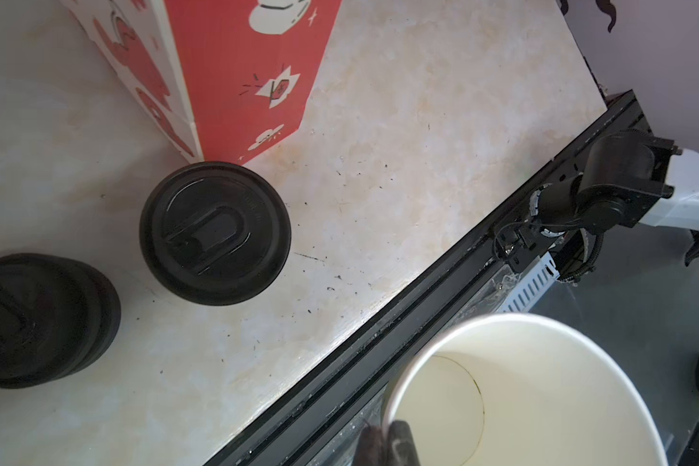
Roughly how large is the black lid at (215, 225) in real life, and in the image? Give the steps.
Physical size: about 8.7 cm
Edges: (215, 161), (215, 304)
Size in pixels = 304 - 161 = 143 px
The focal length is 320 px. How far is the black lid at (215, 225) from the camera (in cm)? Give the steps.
Distance = focal length * physical size / size in pixels = 320 * 8.7 / 143 = 19.5 cm
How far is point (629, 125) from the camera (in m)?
0.569
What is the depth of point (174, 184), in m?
0.196
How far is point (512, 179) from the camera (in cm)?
45.6
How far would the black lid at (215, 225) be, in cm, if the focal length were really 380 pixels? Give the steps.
Distance = focal length * physical size / size in pixels = 380 * 8.7 / 143 = 23.1 cm
